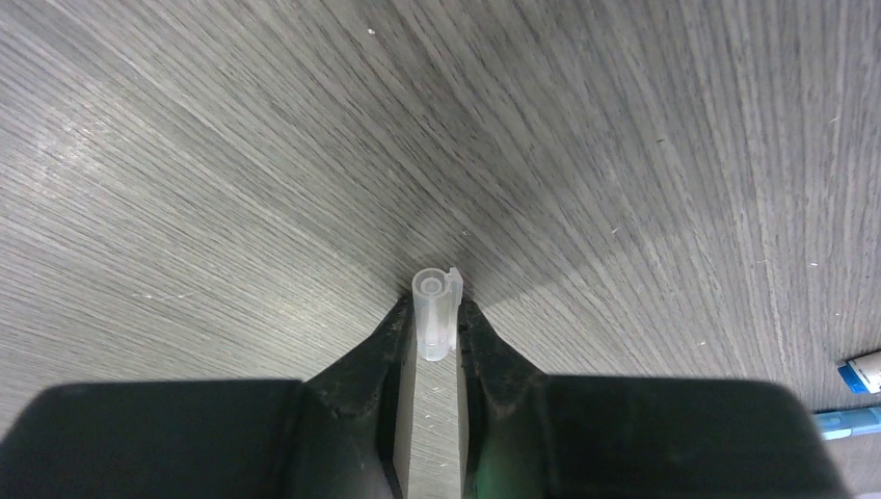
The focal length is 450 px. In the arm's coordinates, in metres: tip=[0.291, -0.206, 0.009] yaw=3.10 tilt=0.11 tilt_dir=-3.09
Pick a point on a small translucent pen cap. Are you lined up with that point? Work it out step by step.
Small translucent pen cap: pixel (435, 285)
Spot straight below the gripper: (432, 306)
Gap right in the image: about 0.000 m
Gap up in the image: about 0.016 m
Image right, in the arm's axes = (cos(yaw), sin(yaw)) = (cos(3.10), sin(3.10)) = (-0.999, 0.042)
Image up, in the arm's axes = (-sin(yaw), cos(yaw)) = (-0.042, -0.999)
Move = gap right * image right + gap up * image up = 0.000 * (-0.999, 0.042) + 0.016 * (-0.042, -0.999) = (-0.001, -0.016) m
Target = tip + move = (0.291, -0.206) + (-0.001, -0.016) = (0.290, -0.222) m
Distance to move = sqrt((-0.001)^2 + (-0.016)^2) = 0.016 m
Lined up (within 0.02 m)? 0.016 < 0.02, so yes
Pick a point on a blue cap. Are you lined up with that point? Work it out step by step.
Blue cap: pixel (849, 374)
Spot straight below the gripper: (432, 306)
Gap right in the image: about 0.193 m
Gap up in the image: about -0.069 m
Image right, in the arm's axes = (cos(yaw), sin(yaw)) = (cos(3.10), sin(3.10)) = (-0.999, 0.042)
Image up, in the arm's axes = (-sin(yaw), cos(yaw)) = (-0.042, -0.999)
Move = gap right * image right + gap up * image up = 0.193 * (-0.999, 0.042) + (-0.069) * (-0.042, -0.999) = (-0.190, 0.077) m
Target = tip + move = (0.291, -0.206) + (-0.190, 0.077) = (0.101, -0.129) m
Distance to move = sqrt((-0.190)^2 + 0.077^2) = 0.205 m
Lined up (within 0.02 m)? 0.205 >= 0.02, so no
